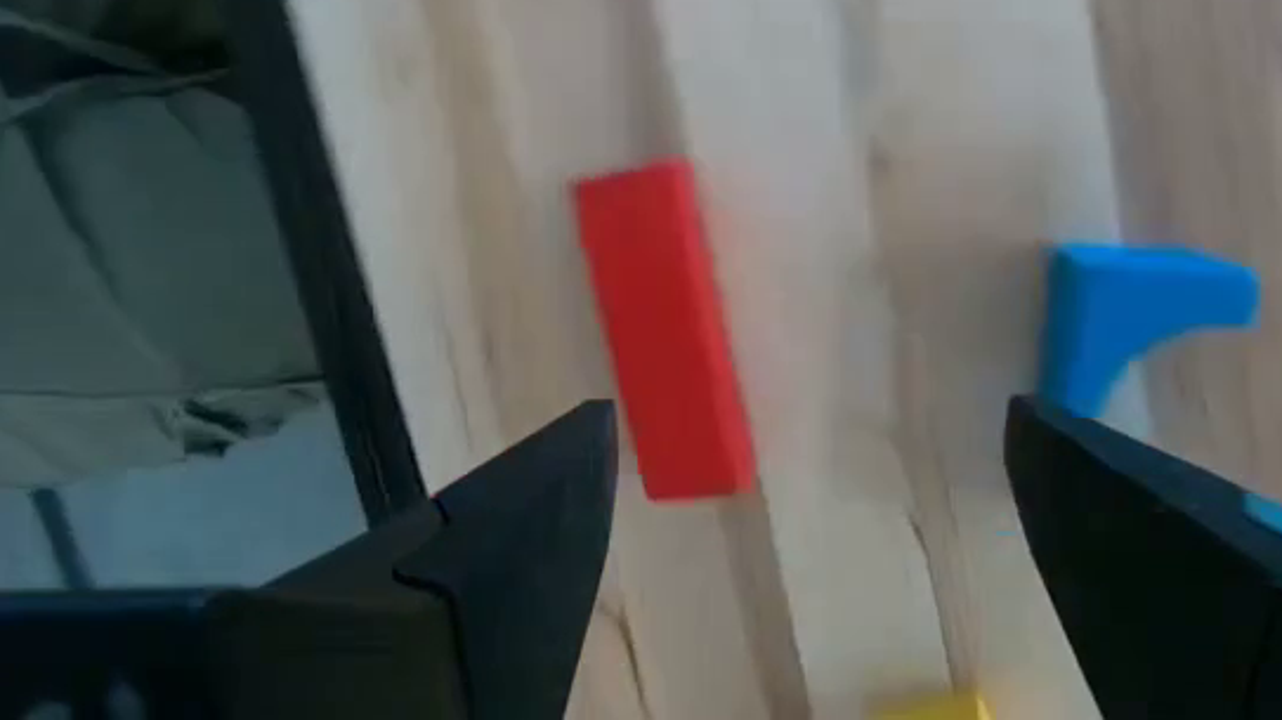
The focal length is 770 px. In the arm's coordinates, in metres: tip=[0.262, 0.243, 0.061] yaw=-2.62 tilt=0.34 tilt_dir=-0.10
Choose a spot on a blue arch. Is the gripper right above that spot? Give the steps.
Blue arch: pixel (1134, 312)
Going straight down, the gripper lands at: (876, 335)
Offset right in the picture ≈ 0.047 m
Offset up in the picture ≈ 0.012 m
Picture right, in the arm's axes = (cos(yaw), sin(yaw)) = (cos(-2.62), sin(-2.62)) = (-0.867, -0.498)
Picture up, in the arm's axes = (-sin(yaw), cos(yaw)) = (0.498, -0.867)
Move = offset right * picture right + offset up * picture up = 0.047 * (-0.867, -0.498) + 0.012 * (0.498, -0.867) = (-0.035, -0.034) m
Goal = tip + move = (0.262, 0.243) + (-0.035, -0.034) = (0.227, 0.209) m
Distance to move = sqrt((-0.035)^2 + (-0.034)^2) = 0.049 m
Lined up (within 0.02 m)? 0.049 >= 0.02, so no
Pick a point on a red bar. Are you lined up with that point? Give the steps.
Red bar: pixel (664, 336)
Going straight down, the gripper lands at: (876, 335)
Offset right in the picture ≈ -0.047 m
Offset up in the picture ≈ -0.001 m
Picture right, in the arm's axes = (cos(yaw), sin(yaw)) = (cos(-2.62), sin(-2.62)) = (-0.867, -0.498)
Picture up, in the arm's axes = (-sin(yaw), cos(yaw)) = (0.498, -0.867)
Move = offset right * picture right + offset up * picture up = -0.047 * (-0.867, -0.498) + (-0.001) * (0.498, -0.867) = (0.040, 0.024) m
Goal = tip + move = (0.262, 0.243) + (0.040, 0.024) = (0.302, 0.267) m
Distance to move = sqrt(0.040^2 + 0.024^2) = 0.047 m
Lined up (within 0.02 m)? 0.047 >= 0.02, so no
